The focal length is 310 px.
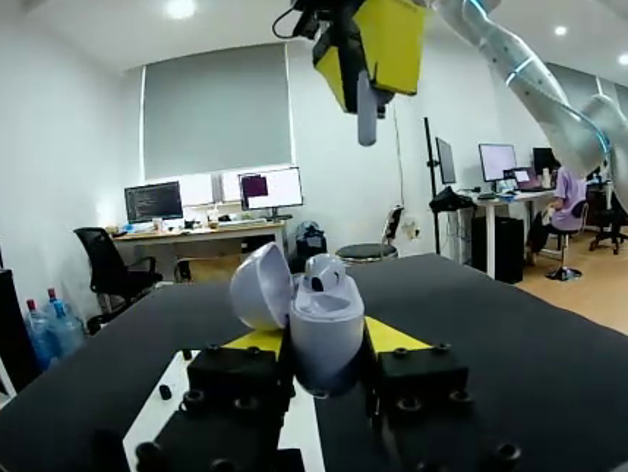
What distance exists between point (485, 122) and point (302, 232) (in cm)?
217.9

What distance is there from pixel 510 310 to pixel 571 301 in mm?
1834

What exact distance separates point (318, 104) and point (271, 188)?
96.2 centimetres

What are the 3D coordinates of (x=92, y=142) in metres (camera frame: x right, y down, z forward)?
(-2.066, -0.793, 2.227)

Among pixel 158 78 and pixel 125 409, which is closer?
pixel 125 409

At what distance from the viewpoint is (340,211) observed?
9.407 ft

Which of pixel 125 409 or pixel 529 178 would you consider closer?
pixel 125 409

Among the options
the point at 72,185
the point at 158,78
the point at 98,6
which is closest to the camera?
the point at 98,6

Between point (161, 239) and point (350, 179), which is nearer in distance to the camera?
point (161, 239)

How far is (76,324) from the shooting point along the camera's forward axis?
1333 millimetres

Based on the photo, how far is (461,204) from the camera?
2127 mm

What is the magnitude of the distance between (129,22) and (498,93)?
12.073ft

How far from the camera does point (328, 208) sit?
286.0 centimetres

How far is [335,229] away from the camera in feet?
9.454

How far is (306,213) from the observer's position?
2.856 metres

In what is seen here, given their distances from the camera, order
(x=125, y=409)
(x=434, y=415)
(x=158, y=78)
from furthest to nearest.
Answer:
(x=158, y=78)
(x=125, y=409)
(x=434, y=415)

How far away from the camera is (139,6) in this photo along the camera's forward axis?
5.219ft

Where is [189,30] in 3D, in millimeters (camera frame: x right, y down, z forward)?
(-1139, -1785, 2128)

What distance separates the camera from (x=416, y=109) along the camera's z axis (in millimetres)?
2779

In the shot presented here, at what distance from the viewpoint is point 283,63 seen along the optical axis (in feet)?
8.835

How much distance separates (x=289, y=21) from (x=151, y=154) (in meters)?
1.860

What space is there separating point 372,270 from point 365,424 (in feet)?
1.507

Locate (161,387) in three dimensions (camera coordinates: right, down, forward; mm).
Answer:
(-145, 149, 245)
